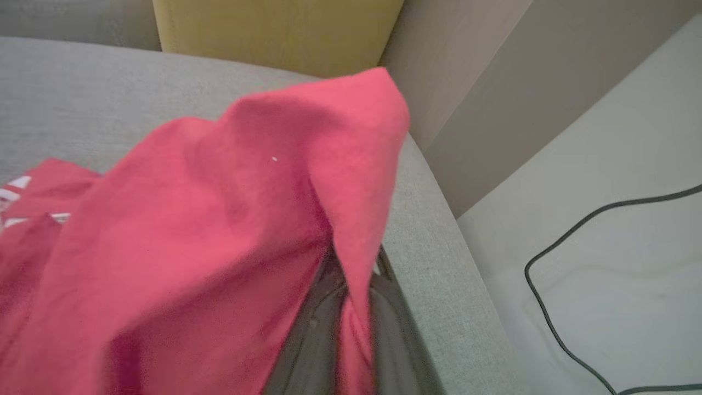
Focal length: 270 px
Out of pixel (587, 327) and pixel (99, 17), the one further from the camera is pixel (587, 327).
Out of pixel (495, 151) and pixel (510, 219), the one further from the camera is pixel (510, 219).
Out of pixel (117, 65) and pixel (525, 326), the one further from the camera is pixel (525, 326).
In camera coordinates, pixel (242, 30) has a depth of 0.314 metres.
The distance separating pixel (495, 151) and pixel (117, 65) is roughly 0.477 metres.
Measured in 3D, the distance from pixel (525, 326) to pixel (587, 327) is 0.112 metres.
